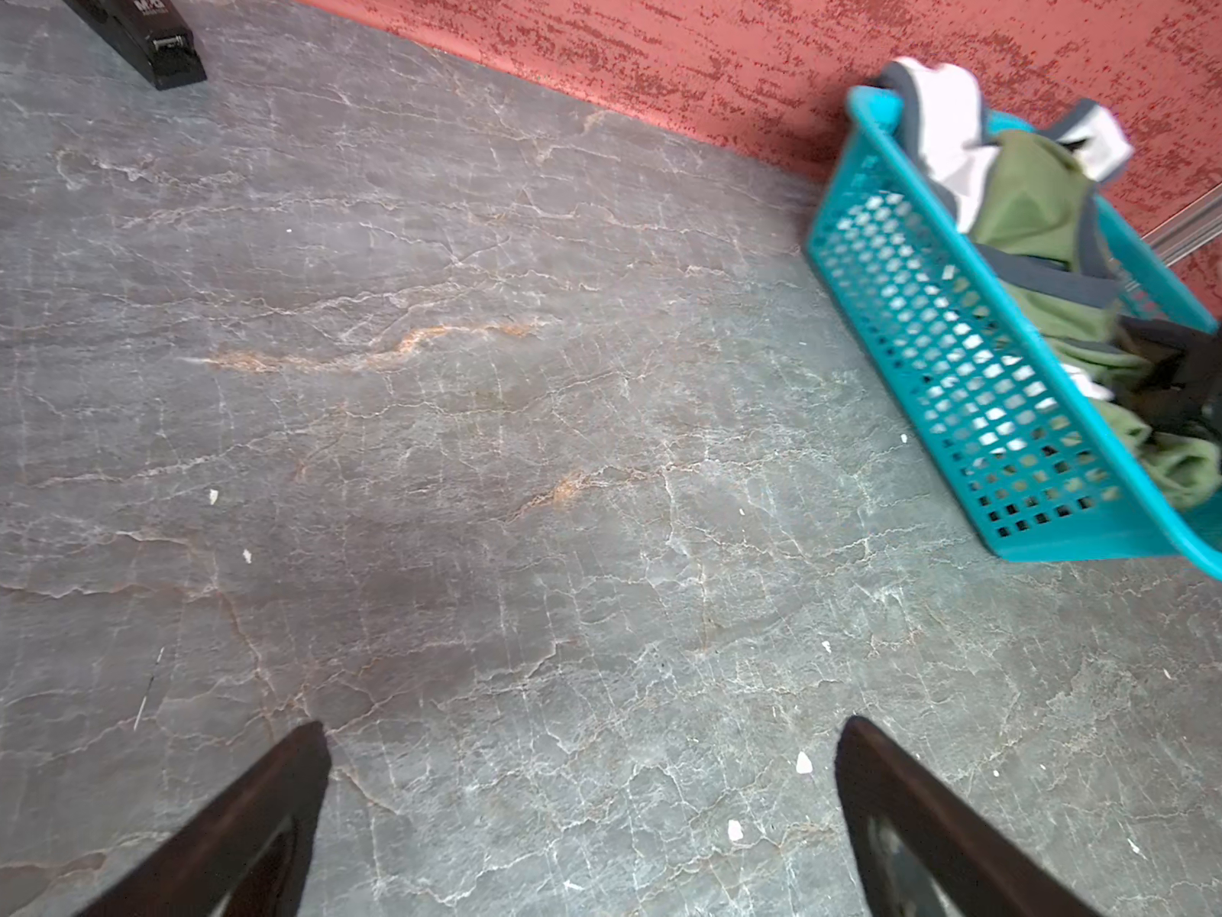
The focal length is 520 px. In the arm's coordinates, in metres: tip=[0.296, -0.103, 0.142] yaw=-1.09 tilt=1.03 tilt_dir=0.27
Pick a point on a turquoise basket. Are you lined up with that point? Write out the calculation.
Turquoise basket: pixel (1058, 494)
Going straight down, the gripper lands at: (468, 768)
Offset right in the picture ~ 0.330 m
Offset up in the picture ~ 0.131 m
Picture right, in the arm's axes = (cos(yaw), sin(yaw)) = (cos(-1.09), sin(-1.09)) = (0.462, -0.887)
Picture up, in the arm's axes = (-sin(yaw), cos(yaw)) = (0.887, 0.462)
Move = offset right * picture right + offset up * picture up = 0.330 * (0.462, -0.887) + 0.131 * (0.887, 0.462) = (0.269, -0.232) m
New position = tip + move = (0.296, -0.103) + (0.269, -0.232) = (0.565, -0.335) m
Length of the move = sqrt(0.269**2 + (-0.232)**2) = 0.355 m
Lined up (within 0.02 m)? 0.355 >= 0.02, so no
